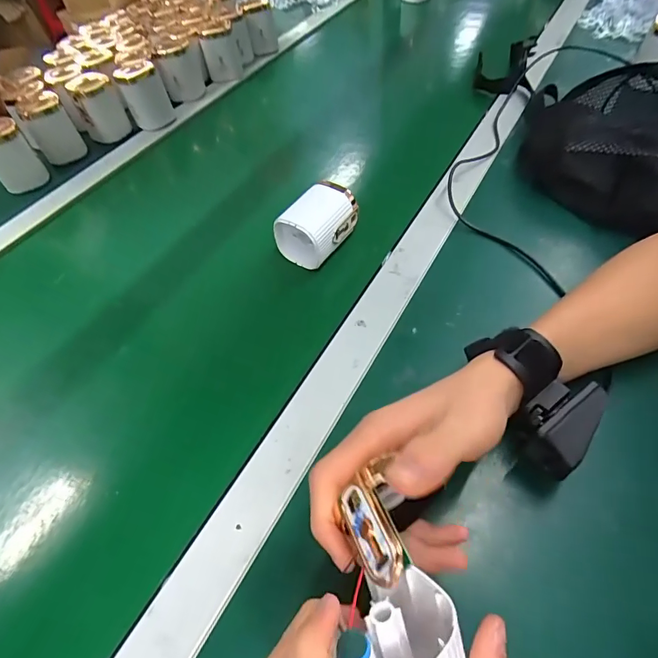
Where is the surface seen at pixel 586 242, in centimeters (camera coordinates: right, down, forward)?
(24.8, -8.3, 40.5)

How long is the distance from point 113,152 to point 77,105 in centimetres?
7.1

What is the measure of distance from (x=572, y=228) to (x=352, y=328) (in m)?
0.243

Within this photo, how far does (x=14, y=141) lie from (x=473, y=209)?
0.555 m

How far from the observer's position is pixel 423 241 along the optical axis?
42.4cm

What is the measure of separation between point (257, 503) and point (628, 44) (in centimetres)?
83.4

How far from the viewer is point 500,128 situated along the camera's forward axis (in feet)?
1.799

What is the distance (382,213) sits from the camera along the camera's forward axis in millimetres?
915

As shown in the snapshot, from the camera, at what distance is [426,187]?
2.707ft

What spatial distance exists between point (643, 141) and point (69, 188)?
0.676 meters

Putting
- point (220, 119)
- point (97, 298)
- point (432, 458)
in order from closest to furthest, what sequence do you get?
1. point (432, 458)
2. point (220, 119)
3. point (97, 298)

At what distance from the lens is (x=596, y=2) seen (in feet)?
2.460

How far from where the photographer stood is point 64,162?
0.583m

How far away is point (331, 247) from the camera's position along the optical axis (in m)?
0.411

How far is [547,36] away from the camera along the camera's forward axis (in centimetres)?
74.7

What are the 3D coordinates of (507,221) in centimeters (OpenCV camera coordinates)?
(18.4, -11.1, 43.3)

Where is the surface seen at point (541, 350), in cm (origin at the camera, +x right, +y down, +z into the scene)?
(13.5, 1.4, 26.8)

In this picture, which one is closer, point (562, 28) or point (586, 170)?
point (586, 170)

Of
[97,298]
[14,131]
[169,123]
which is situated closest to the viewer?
[14,131]

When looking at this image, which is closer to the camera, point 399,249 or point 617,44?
point 399,249

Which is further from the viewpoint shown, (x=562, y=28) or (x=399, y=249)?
(x=562, y=28)

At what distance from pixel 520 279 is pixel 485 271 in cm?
3.1

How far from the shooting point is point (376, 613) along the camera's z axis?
183mm
